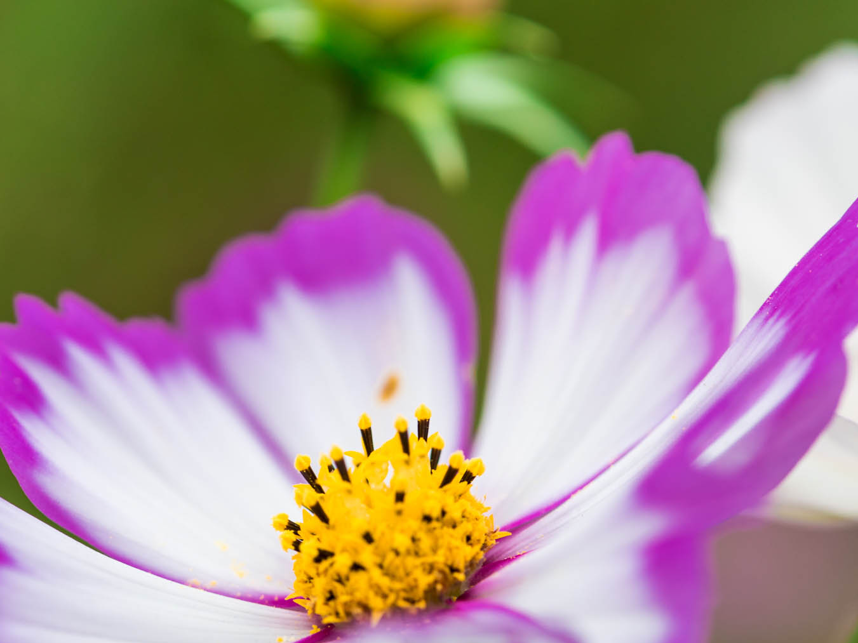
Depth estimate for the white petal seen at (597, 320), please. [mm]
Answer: roughly 126 mm
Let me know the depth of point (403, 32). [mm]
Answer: roughly 169 mm
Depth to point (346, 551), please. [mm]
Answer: roughly 118 mm
